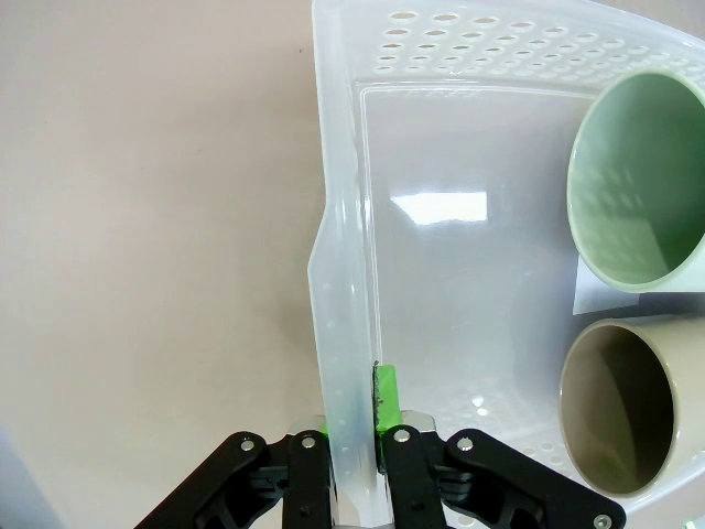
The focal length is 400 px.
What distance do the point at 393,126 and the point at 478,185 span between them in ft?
0.162

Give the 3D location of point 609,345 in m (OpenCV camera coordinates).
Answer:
(0.140, 0.041, 0.183)

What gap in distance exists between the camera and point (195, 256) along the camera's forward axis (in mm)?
199

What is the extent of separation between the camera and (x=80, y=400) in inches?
9.25

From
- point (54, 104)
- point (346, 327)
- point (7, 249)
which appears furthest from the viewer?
point (7, 249)

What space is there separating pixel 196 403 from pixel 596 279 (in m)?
0.249

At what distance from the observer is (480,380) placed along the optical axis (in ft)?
0.695

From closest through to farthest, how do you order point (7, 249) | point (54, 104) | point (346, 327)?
point (346, 327)
point (54, 104)
point (7, 249)

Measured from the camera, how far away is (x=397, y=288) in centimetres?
19.7

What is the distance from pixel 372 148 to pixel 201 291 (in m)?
0.117

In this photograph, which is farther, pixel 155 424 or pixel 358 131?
pixel 155 424

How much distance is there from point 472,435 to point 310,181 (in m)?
0.134

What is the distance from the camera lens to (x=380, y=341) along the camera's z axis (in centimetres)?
20.5

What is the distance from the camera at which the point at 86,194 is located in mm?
192

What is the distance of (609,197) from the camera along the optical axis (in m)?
0.158

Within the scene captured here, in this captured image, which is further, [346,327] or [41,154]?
[41,154]

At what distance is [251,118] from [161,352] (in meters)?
0.144

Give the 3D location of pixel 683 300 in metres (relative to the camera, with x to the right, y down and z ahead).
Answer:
(0.212, 0.019, 0.192)

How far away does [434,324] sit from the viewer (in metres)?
0.203

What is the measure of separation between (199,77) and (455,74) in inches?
4.81

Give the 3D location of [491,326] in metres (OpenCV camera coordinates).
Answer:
(0.074, 0.030, 0.203)

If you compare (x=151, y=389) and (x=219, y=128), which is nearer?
(x=219, y=128)

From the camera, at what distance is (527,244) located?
0.624 ft
